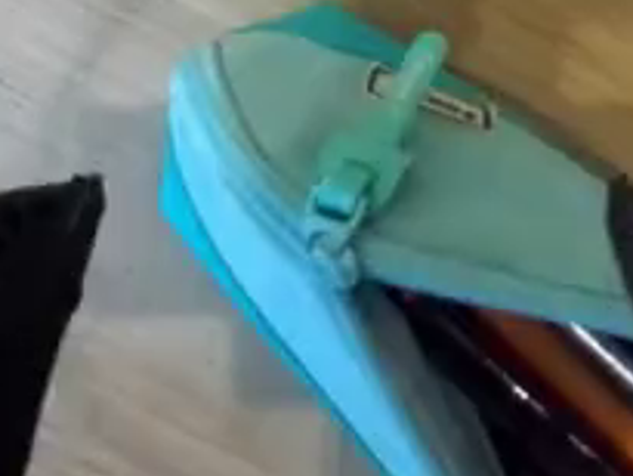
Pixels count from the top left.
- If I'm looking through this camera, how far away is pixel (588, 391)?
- Roughly 29.1 centimetres.
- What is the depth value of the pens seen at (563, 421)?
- Roughly 29.3 centimetres.
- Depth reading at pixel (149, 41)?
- Roughly 31.6 centimetres.
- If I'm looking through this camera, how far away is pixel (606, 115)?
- Roughly 31.9 centimetres.
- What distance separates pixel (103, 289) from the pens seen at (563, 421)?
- Roughly 13.3 centimetres.
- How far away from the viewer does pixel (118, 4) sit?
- Roughly 31.5 centimetres.
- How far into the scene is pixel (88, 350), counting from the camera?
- Roughly 33.2 centimetres.
